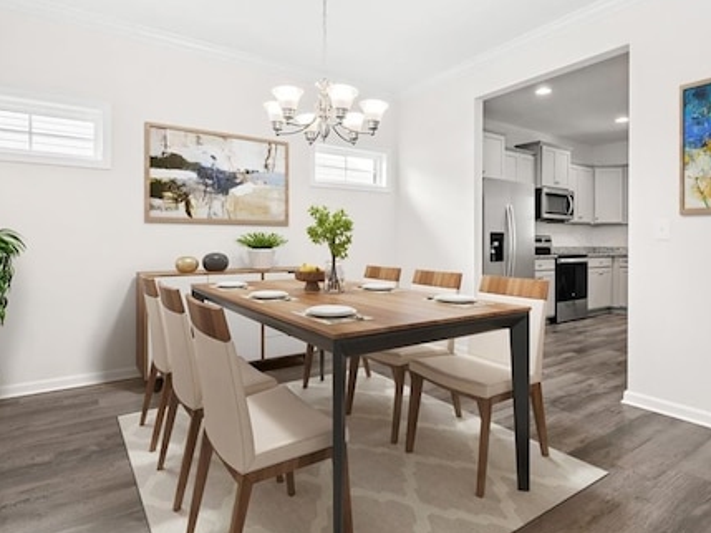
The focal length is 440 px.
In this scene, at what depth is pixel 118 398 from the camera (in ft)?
10.3

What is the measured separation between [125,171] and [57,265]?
86 centimetres

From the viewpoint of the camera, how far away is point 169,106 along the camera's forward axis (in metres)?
3.71

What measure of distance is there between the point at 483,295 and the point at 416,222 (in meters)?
2.47

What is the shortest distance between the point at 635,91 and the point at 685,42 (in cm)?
37

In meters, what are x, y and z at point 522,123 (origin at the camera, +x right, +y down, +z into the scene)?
(2.33, -2.00, 5.95)

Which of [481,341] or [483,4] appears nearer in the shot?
[481,341]

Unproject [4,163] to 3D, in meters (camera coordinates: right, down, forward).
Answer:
(-2.43, -0.73, 3.11)

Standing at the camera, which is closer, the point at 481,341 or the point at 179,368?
the point at 179,368

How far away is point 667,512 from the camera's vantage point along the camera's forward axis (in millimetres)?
1791

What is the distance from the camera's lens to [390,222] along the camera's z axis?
5.10 m

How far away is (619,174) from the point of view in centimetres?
669

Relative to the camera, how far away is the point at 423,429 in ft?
8.51

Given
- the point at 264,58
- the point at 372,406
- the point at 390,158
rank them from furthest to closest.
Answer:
the point at 390,158, the point at 264,58, the point at 372,406

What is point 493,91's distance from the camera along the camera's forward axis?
12.9ft

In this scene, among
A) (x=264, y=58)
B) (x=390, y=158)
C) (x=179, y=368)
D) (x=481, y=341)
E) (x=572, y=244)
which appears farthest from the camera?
(x=572, y=244)

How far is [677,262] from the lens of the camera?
9.00 feet

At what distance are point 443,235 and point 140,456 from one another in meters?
3.28

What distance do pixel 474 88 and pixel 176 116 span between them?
8.94ft

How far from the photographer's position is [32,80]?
317cm

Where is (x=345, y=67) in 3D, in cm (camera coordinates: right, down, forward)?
(-9, -200, 430)

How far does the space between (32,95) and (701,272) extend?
4.63 m

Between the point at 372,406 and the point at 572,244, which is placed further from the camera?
the point at 572,244
